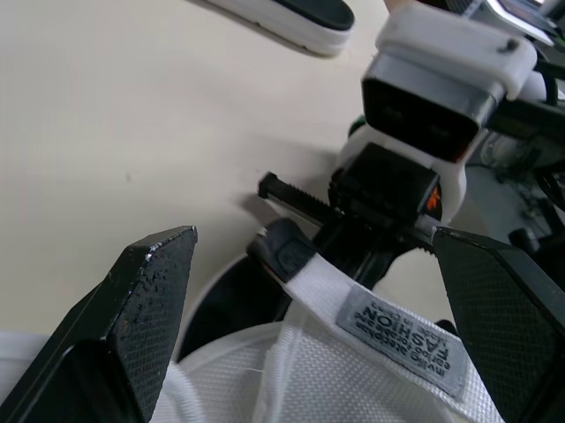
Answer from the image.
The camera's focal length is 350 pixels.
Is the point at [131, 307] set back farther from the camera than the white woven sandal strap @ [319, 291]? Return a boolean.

false

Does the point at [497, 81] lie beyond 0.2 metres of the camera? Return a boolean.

false

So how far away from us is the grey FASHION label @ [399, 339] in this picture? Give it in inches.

around 4.2 inches

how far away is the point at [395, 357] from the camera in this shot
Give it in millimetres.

around 103 millimetres

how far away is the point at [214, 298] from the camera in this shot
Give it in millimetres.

around 142 millimetres

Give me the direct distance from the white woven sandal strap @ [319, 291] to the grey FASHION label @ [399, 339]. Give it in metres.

around 0.029 metres

